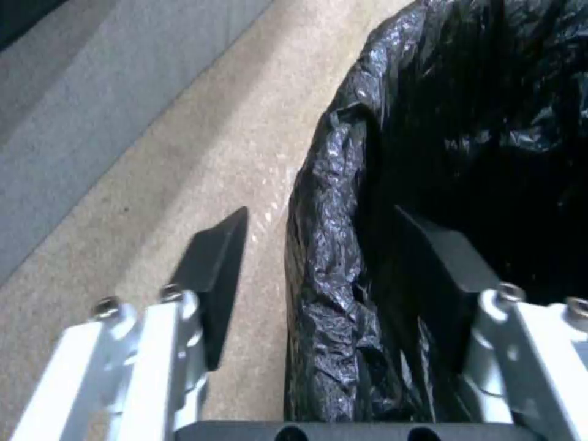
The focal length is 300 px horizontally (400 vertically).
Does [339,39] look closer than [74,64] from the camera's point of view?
No

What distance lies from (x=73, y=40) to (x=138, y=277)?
185 mm

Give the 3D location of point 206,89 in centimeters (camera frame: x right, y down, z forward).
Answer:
(-13.4, -15.1, 45.1)

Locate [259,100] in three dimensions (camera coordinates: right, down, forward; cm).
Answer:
(-5.5, -14.0, 45.7)

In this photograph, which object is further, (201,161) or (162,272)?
(201,161)

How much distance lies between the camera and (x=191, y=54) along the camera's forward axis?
0.422 meters

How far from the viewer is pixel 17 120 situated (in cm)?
25.9

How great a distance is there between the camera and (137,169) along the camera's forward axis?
1.270 ft

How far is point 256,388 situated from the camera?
302mm

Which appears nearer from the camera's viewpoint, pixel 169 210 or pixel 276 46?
pixel 169 210

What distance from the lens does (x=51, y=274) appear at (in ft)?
1.080

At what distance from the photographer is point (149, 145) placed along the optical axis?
1.320 ft

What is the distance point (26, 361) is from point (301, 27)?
51.2 centimetres

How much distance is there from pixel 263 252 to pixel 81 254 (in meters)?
0.207

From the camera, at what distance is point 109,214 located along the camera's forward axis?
36.4cm

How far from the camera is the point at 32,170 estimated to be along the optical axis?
11.33 inches

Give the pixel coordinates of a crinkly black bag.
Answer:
(331, 257)

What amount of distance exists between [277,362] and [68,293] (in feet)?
0.770
